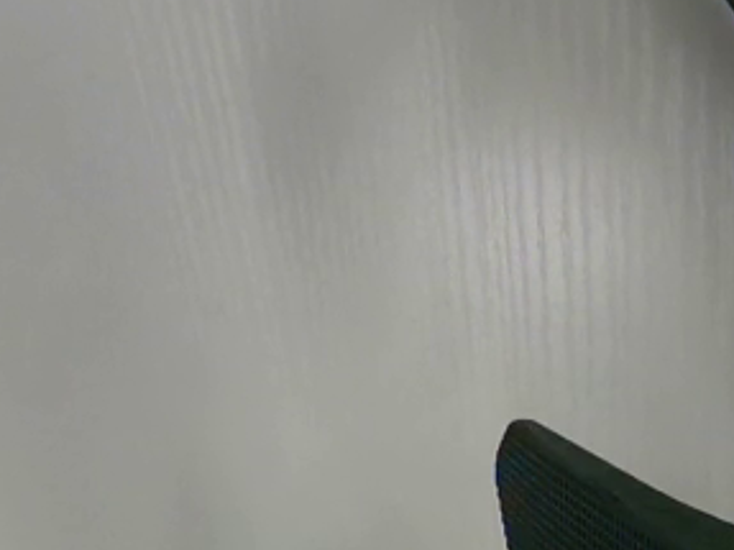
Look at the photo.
Seen from the camera, point [717, 203] lies at a depth of 23.0 cm.
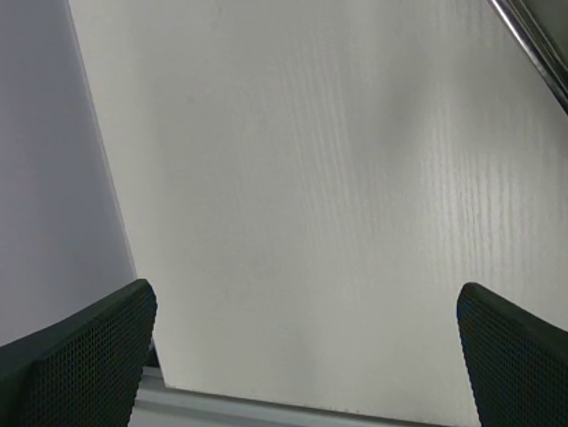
Seen from the camera, point [147, 308] lies at a depth of 14.4 cm.
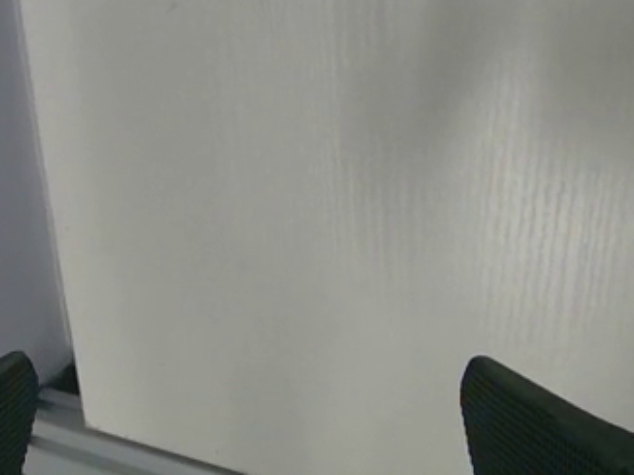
Seen from the camera, point [428, 215] lies at a depth of 25.9 cm.
